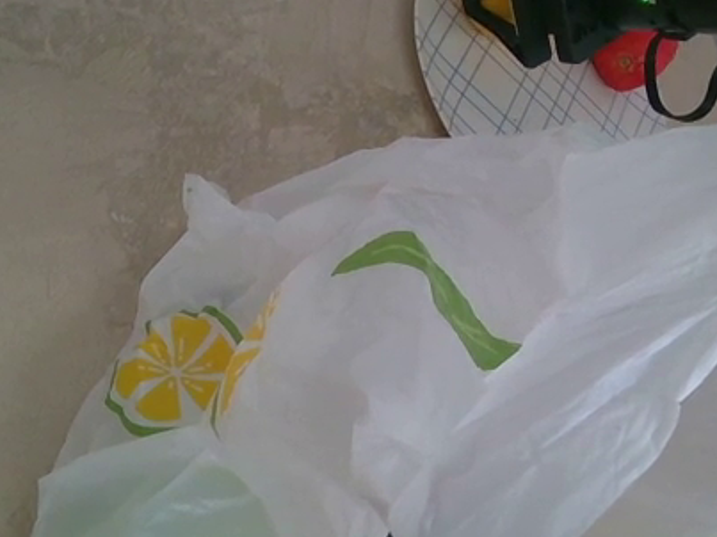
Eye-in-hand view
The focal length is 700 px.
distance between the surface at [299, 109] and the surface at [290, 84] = 16mm.
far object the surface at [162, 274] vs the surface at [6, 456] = The surface at [162, 274].
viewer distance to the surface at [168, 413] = 301mm.
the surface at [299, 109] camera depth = 418mm.
